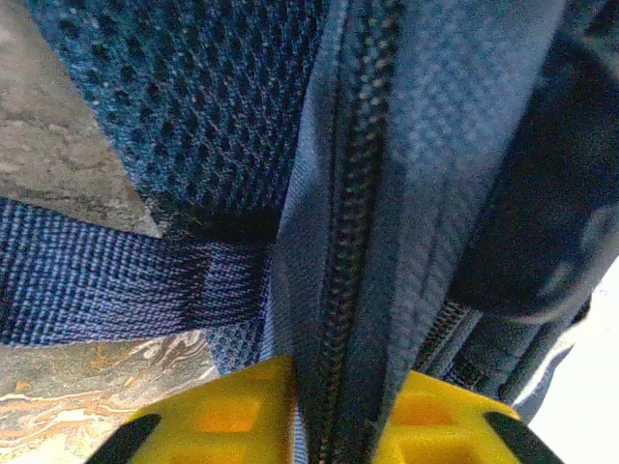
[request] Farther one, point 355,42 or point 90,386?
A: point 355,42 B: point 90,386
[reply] B
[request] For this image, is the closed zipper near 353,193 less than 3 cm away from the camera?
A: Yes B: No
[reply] B
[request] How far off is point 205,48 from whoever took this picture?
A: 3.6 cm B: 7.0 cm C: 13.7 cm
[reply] B
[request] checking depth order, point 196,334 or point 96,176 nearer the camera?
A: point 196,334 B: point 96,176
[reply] B
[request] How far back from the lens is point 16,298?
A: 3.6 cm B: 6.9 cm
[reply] B
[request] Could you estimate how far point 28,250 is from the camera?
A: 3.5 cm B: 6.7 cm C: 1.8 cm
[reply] B
